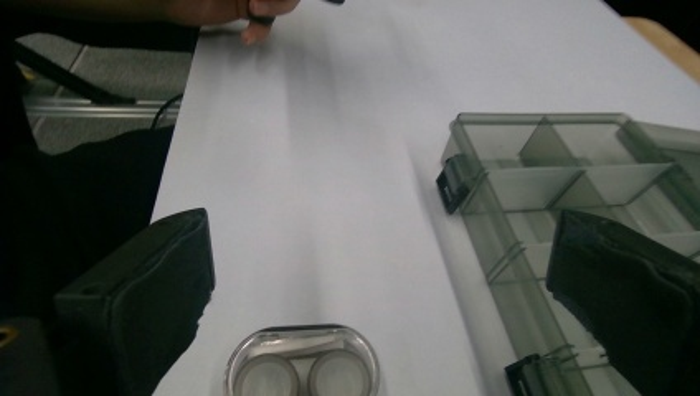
For my depth test, please say which of the box at pixel column 570, row 190 and the point at column 652, row 98 is the farther object.
the point at column 652, row 98

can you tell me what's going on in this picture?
a gripper's two dark jaws are over a white table with some see-through plastic containers on it, and someone's hand is near the far edge.

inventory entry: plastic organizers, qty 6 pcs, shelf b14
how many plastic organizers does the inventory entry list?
the entry lists 6 pcs.

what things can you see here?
a clear oval case, a divided plastic box, a white table, a hand, gripper jaws

How far is the point at column 68, row 228 from where the picture was taken? No need to be exact.
256 mm

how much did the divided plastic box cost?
can't tell from the photo

